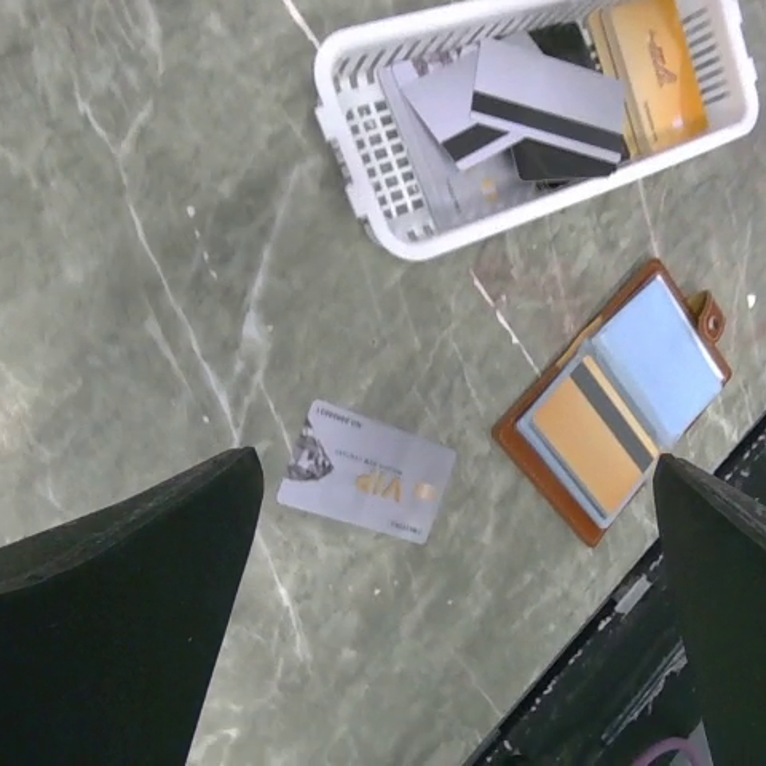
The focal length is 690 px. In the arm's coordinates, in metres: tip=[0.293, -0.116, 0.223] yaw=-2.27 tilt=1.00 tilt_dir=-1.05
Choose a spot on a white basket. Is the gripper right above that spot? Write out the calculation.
White basket: at (364, 47)
Where the gripper would land: (270, 428)
Error right in the picture: about 0.031 m
Error up in the picture: about 0.176 m
Picture right, in the arm's axes = (cos(yaw), sin(yaw)) = (cos(-2.27), sin(-2.27)) = (-0.644, -0.765)
Picture up, in the arm's axes = (-sin(yaw), cos(yaw)) = (0.765, -0.644)
Move = error right * picture right + error up * picture up = 0.031 * (-0.644, -0.765) + 0.176 * (0.765, -0.644) = (0.115, -0.137) m
New position = tip + move = (0.293, -0.116) + (0.115, -0.137) = (0.408, -0.253) m
Distance to move = sqrt(0.115^2 + (-0.137)^2) = 0.179 m
Lined up (within 0.02 m)? 0.179 >= 0.02, so no
